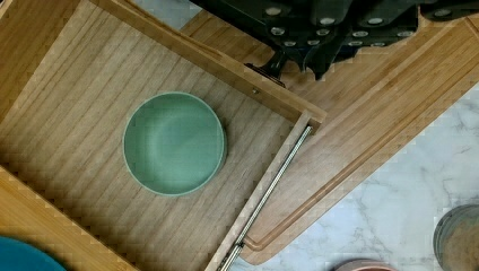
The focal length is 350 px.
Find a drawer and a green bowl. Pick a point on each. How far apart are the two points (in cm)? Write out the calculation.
Drawer: at (85, 85), depth ≈ 45.0 cm
Green bowl: at (174, 145), depth ≈ 42.0 cm
Gap across the image ≈ 14.2 cm
Depth gap = 45.0 - 42.0 = 3.0 cm
Total distance = √(gap across the image² + depth gap²) = √(14.2² + 3.0²) = 14.5 cm
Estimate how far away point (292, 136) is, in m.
0.331
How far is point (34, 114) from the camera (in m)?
0.451
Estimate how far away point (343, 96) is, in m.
0.425
